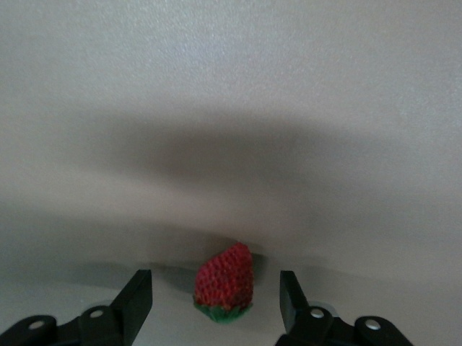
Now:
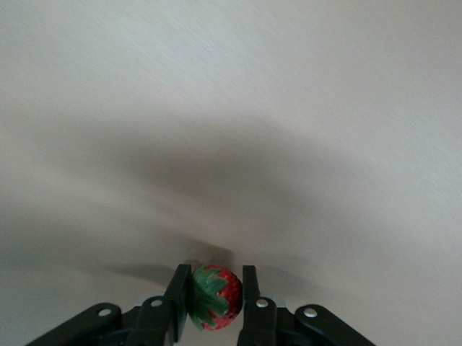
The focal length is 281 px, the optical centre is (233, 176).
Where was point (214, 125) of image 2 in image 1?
[177, 25]
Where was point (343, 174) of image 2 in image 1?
[342, 64]
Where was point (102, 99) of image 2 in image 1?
[42, 12]
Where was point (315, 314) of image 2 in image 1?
on the gripper
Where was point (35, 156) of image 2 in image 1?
out of view
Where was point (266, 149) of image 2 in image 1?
[244, 46]
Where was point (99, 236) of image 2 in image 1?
[76, 178]
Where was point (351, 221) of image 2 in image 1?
[359, 123]
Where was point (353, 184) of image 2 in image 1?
[356, 76]
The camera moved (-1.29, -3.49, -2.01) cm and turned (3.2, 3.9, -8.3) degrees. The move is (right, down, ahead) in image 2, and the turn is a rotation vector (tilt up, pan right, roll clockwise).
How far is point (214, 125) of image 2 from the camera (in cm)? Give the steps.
In image 1: (177, 25)
Lens distortion: small
Corrected for the turn = (177, 25) rotated by (-3.2, -3.9, 8.3) degrees = (180, 35)
Shift in y = 35 - 125 = -90 px
Pixels from centre = 35 - 176 = -141 px
Depth = (focal length * move down - pixels from centre * move ahead) / shift = (281 * (-3.49) - (-141) * (-2.01)) / (-90) = (-980.69 - 283.41) / (-90) = -1264.1 / (-90) = 14.0 cm
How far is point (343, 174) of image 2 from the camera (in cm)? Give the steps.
In image 1: (342, 64)
Lens distortion: small
Corrected for the turn = (342, 64) rotated by (-3.2, -3.9, 8.3) degrees = (332, 99)
Shift in y = 99 - 174 = -75 px
Pixels from centre = 99 - 176 = -77 px
Depth = (focal length * move down - pixels from centre * move ahead) / shift = (281 * (-3.49) - (-77) * (-2.01)) / (-75) = (-980.69 - 154.77) / (-75) = -1135.46 / (-75) = 15.1 cm
